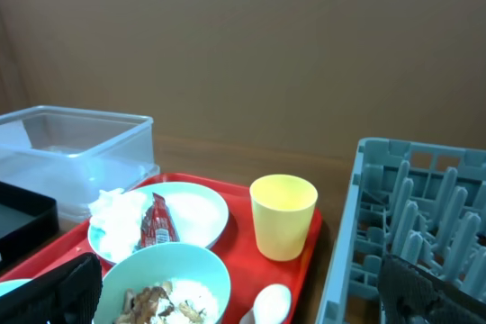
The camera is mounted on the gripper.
Suppose a fan blew on the red wrapper at pixel column 158, row 233 from the side that faces away from the centre of the picture. Which way would it get pushed, right or left?
Right
In a 1x2 grid whose cells are indexed by decreasing x, which cell contains the red wrapper at pixel column 158, row 233, column 1 or column 0?
Column 1
